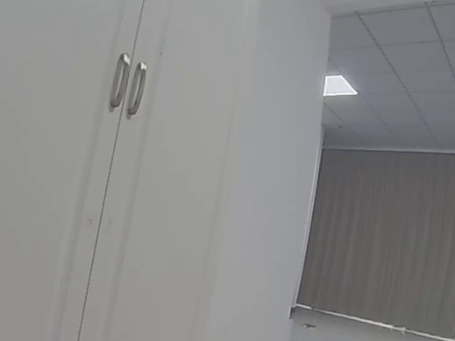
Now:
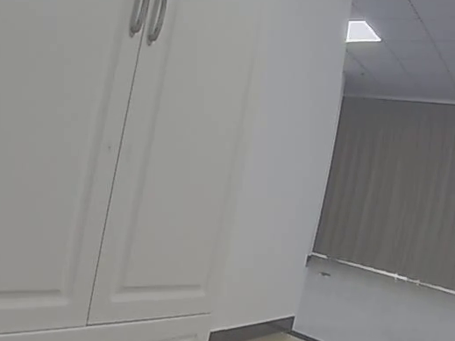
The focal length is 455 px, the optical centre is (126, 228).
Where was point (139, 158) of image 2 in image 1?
[120, 228]
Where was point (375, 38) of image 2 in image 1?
[352, 91]
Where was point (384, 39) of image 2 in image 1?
[360, 92]
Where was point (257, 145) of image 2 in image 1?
[237, 203]
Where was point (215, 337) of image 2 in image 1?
out of view
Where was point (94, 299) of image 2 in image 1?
out of view
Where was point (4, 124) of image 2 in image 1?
out of view
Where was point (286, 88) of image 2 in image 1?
[265, 146]
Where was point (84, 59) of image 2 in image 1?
[66, 134]
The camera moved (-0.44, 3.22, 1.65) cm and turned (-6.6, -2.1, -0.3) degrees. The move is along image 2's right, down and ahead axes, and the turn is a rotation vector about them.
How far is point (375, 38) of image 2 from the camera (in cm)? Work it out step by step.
In image 1: (352, 91)
Lens distortion: too large to triangulate
Depth by eye ≈ 459.2 cm
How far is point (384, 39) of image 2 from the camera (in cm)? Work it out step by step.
In image 1: (360, 92)
Lens distortion: too large to triangulate
Depth by eye ≈ 457.6 cm
